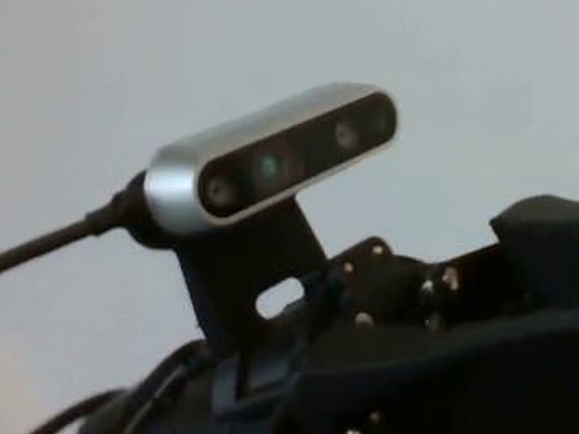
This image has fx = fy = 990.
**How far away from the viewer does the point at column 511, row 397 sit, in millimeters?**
It's about 188 mm away.

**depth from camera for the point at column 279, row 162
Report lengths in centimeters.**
Looks like 27.9 cm.

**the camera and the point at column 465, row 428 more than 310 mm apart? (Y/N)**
N.

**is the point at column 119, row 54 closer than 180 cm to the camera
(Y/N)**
Y.

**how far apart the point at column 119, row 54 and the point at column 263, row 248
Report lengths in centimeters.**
Just about 58.1 cm.

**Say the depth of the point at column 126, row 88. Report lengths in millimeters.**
Roughly 838 mm.

